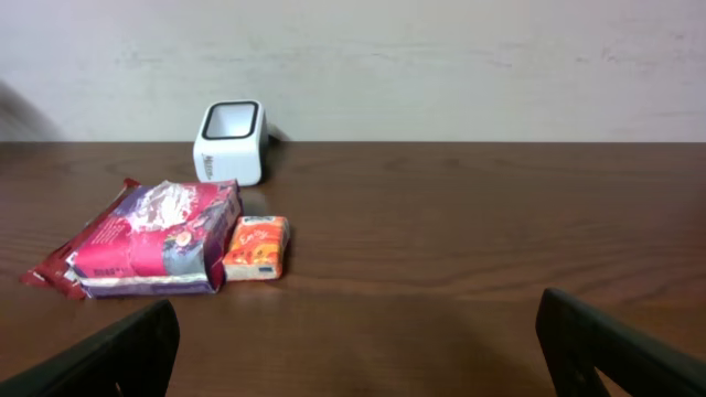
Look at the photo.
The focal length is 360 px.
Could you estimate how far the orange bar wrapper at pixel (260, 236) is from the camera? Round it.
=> 34 cm
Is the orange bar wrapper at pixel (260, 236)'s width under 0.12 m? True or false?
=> true
